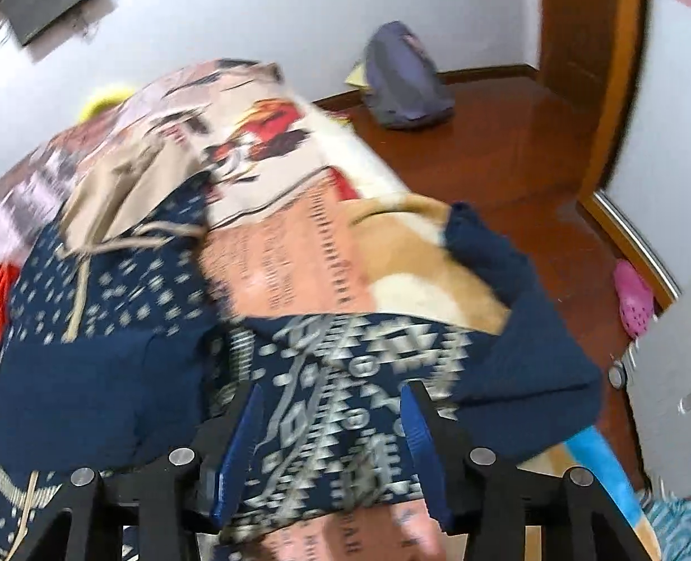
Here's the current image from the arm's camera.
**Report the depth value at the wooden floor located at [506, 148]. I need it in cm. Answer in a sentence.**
The photo places the wooden floor located at [506, 148] at a depth of 117.0 cm.

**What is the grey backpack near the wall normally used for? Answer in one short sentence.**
It is used for carrying belongings on your back.

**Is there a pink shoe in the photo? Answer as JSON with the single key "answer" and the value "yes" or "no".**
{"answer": "yes"}

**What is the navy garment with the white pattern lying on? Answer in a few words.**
A printed bedspread

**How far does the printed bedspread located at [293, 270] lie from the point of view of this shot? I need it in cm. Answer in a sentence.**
The distance between the camera and the printed bedspread located at [293, 270] comes out to 27.0 cm.

